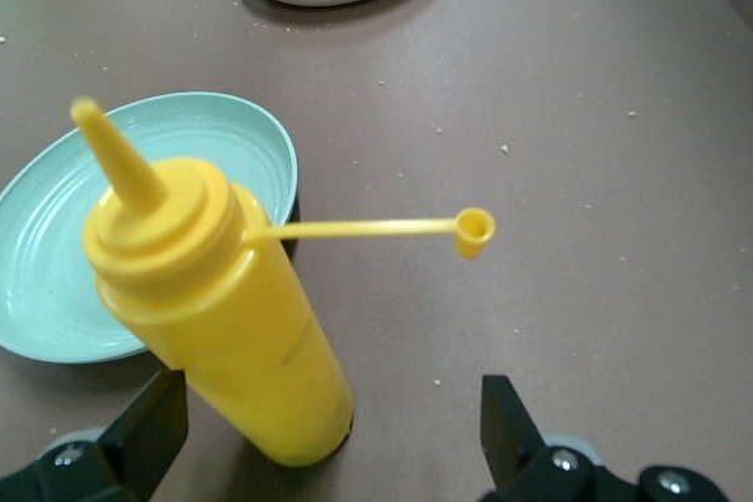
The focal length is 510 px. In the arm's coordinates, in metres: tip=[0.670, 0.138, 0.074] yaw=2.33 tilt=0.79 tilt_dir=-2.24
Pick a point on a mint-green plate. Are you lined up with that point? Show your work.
Mint-green plate: pixel (34, 303)
Going straight down, the gripper lands at: (372, 440)
Offset right in the image ≈ -0.184 m
Offset up in the image ≈ 0.074 m
Image right, in the arm's axes = (cos(yaw), sin(yaw)) = (cos(2.33), sin(2.33)) = (-0.688, 0.725)
Image up, in the arm's axes = (-sin(yaw), cos(yaw)) = (-0.725, -0.688)
Move = offset right × image right + offset up × image up = -0.184 × (-0.688, 0.725) + 0.074 × (-0.725, -0.688) = (0.073, -0.184) m
Target = tip + move = (0.670, 0.138) + (0.073, -0.184) = (0.743, -0.046) m
Length of the move = √(0.073² + (-0.184)²) = 0.198 m
Lined up (within 0.02 m)? 0.198 ≥ 0.02, so no
